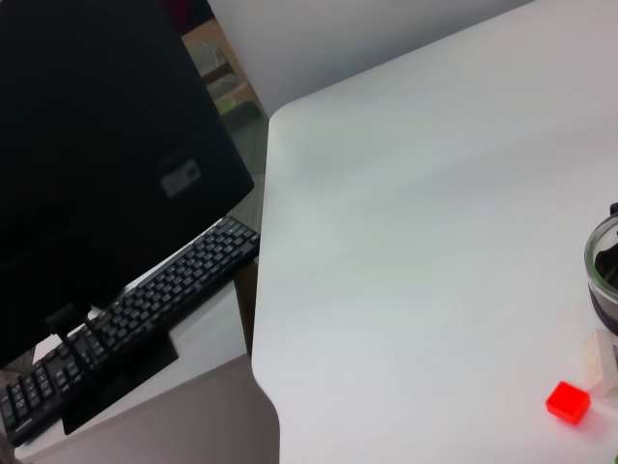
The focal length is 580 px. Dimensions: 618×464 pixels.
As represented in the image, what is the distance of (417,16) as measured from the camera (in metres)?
0.686

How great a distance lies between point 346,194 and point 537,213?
0.562 feet

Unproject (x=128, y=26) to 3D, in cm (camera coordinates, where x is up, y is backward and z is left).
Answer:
(21.7, -61.4, 19.3)

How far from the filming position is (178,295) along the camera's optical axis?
32.44 inches

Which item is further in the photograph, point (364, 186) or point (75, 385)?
point (75, 385)

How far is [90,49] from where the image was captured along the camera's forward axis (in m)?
0.602

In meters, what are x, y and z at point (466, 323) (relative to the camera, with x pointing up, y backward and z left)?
(-0.056, -0.371, -0.096)

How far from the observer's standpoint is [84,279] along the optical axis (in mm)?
739

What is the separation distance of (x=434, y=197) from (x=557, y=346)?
0.558 ft

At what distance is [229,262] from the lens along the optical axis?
0.831m

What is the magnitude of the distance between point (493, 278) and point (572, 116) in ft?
0.563

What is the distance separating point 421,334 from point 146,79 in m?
0.441

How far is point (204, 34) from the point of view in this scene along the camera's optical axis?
7.917 feet

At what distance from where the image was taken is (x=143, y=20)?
24.44 inches

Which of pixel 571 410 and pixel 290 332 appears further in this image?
pixel 290 332

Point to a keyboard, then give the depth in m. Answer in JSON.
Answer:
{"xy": [126, 320], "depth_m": 0.830}

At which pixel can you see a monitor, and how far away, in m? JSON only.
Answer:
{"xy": [98, 164], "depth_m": 0.667}

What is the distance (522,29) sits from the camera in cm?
59.9

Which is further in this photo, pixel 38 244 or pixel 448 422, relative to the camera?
pixel 38 244
